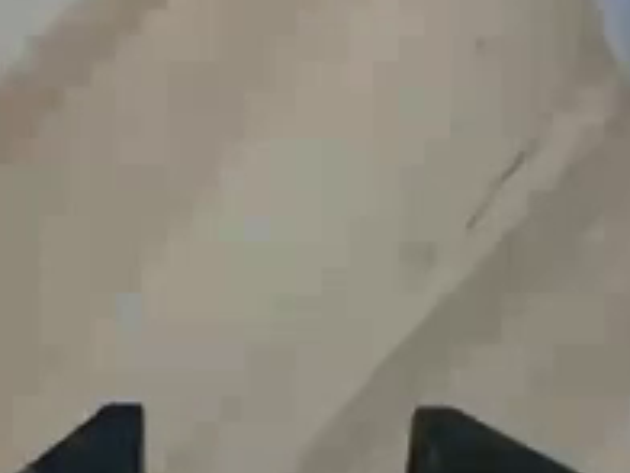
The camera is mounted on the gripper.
Is the spot at column 429, row 56 at less than 42 cm from the camera? Write 1 for yes and 0 for no.
=> 1
Hey, which is nearer the camera, the spot at column 155, row 120 or the spot at column 98, row 432? Tell me briefly.
=> The spot at column 98, row 432.
Camera distance of the spot at column 220, row 185? Roughly is fine. Tell me briefly.
=> Estimated at 21 cm.
Of the spot at column 85, row 59 and the spot at column 313, row 339, is the latter farther from the camera? Write 1 for yes and 0 for no.
=> 0
Say the depth of the spot at column 377, row 178. Roughly is fine. Answer in a sentence.
=> The spot at column 377, row 178 sits about 21 cm away.
Distance, the spot at column 220, row 185 to the spot at column 85, row 59? Roughly is fine. Answer in a sentence.
=> I get 5 cm.
How far apart are the spot at column 98, row 432 and the spot at column 155, row 120 in real space, point to point? Roughly is fine. Tell me briefly.
=> Close to 14 cm.
